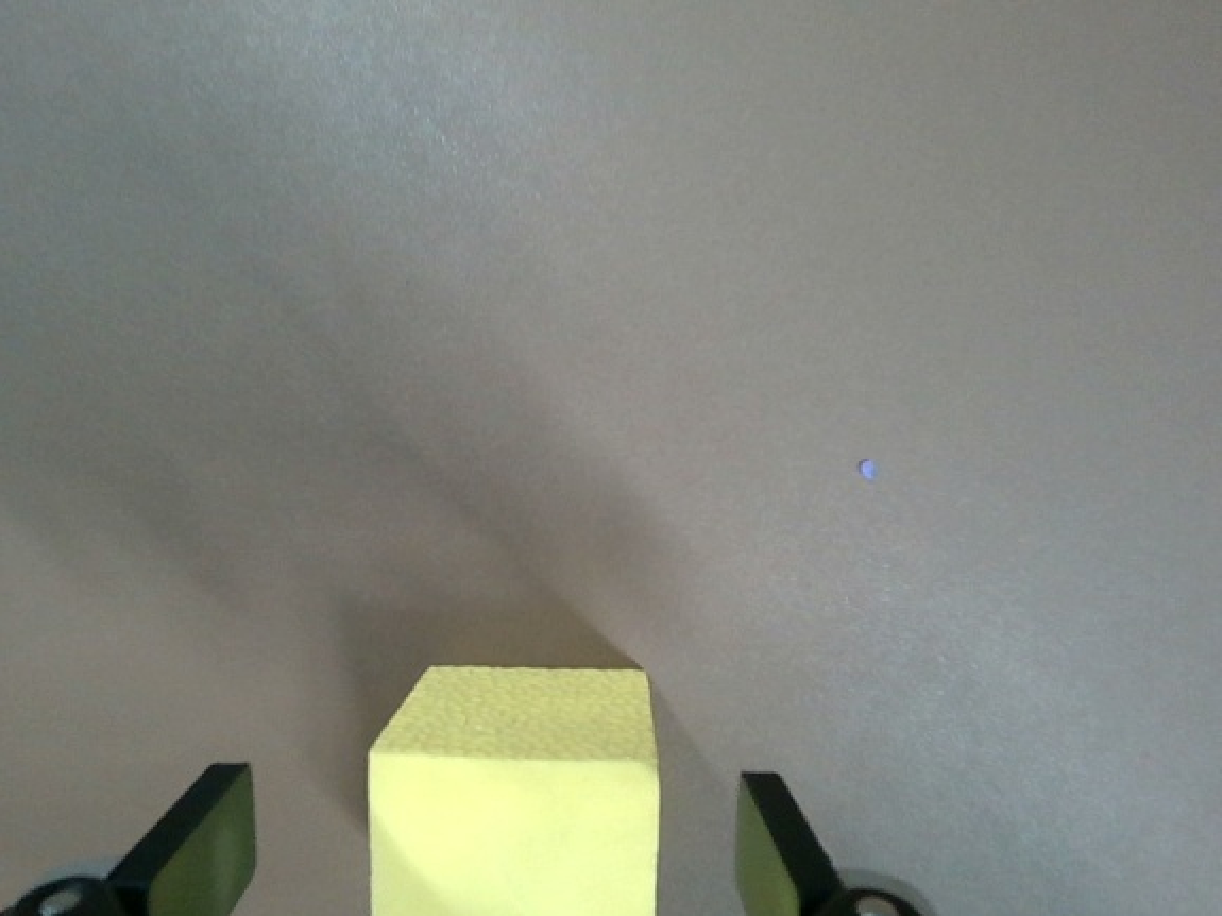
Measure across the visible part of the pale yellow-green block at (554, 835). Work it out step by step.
Real span ≈ 5.8 cm
Edges: (370, 835), (657, 835)
Apparent span = 657 − 370 = 287 px
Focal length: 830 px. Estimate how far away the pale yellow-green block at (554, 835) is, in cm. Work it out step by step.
Distance from the camera = focal length × real span / apparent span = 830 × 5.8 / 287 = 16.8 cm
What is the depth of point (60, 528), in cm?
23.0
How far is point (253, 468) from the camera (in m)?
0.224
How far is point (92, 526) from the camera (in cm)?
22.9
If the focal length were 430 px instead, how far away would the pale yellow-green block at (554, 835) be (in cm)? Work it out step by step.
Distance from the camera = focal length × real span / apparent span = 430 × 5.8 / 287 = 8.7 cm
